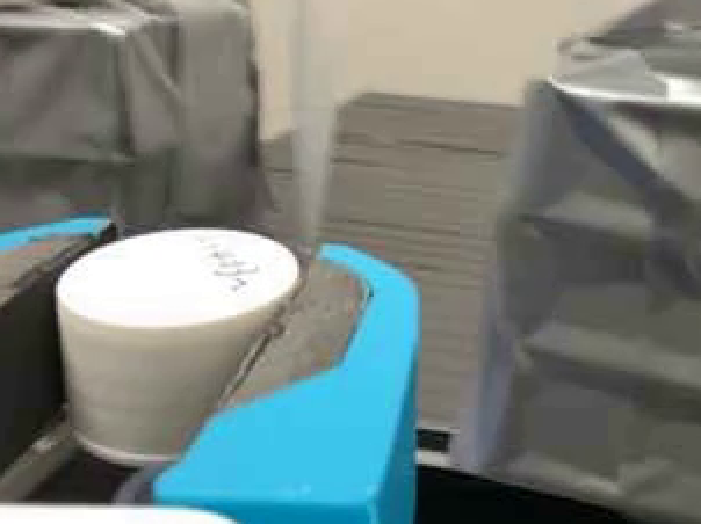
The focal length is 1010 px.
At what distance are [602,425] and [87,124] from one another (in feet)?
0.576

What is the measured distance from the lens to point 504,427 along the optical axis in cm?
27.6

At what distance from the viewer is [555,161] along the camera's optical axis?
0.245m

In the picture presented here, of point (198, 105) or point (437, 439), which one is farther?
point (198, 105)

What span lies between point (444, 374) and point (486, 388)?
0.239 feet

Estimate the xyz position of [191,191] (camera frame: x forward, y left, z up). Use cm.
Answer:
(35.7, 5.4, 2.5)

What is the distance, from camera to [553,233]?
252 mm

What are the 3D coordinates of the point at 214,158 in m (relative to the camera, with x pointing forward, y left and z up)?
(0.372, 0.048, 0.037)

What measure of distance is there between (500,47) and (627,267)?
21.77 inches

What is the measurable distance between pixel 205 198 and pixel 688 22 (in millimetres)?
178

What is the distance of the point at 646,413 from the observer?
260 mm

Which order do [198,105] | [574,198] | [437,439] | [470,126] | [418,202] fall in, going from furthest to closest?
1. [470,126]
2. [418,202]
3. [198,105]
4. [437,439]
5. [574,198]

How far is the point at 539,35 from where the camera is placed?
756 millimetres

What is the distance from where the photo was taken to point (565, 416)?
0.269m

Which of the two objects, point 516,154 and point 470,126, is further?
point 470,126

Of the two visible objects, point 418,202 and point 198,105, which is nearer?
point 198,105

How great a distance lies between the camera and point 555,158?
24.5cm

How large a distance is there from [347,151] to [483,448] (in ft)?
1.175

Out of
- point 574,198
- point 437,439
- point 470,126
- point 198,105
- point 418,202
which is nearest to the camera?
point 574,198

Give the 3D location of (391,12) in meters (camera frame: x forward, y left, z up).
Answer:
(0.800, -0.032, 0.200)

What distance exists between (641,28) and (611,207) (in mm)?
75

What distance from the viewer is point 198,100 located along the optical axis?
357 millimetres

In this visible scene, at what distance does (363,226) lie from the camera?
0.494 m
